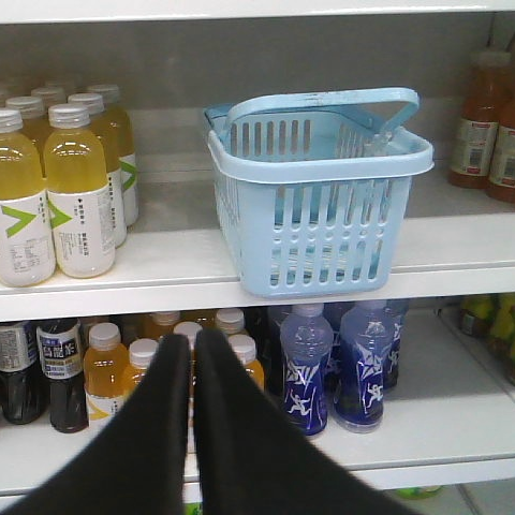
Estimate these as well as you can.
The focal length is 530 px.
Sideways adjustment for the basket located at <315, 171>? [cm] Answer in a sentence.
The side offset from the fingertips to the basket located at <315, 171> works out to 11.5 centimeters right.
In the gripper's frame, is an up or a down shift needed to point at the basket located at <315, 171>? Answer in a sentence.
For pointing at the basket located at <315, 171>, the required vertical shift in the gripper frame is down.
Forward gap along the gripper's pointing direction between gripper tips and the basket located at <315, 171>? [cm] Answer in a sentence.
Only counting the approach direction, the basket located at <315, 171> is forward of the fingertip plane by 34.0 centimeters.
